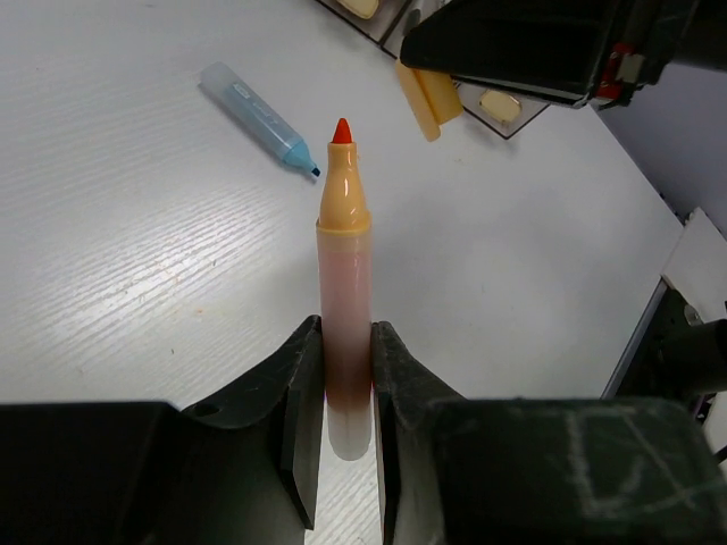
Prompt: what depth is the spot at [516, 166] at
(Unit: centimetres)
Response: Roughly 44.6 centimetres from the viewpoint.

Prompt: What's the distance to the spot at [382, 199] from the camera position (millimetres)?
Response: Looks like 345 millimetres.

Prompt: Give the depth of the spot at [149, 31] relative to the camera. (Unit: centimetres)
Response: Roughly 30.0 centimetres.

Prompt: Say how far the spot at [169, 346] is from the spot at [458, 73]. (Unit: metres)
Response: About 0.195 metres, straight-line.

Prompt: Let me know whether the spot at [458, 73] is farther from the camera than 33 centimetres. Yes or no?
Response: no

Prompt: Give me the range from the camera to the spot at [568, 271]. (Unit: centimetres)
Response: Roughly 42.4 centimetres.

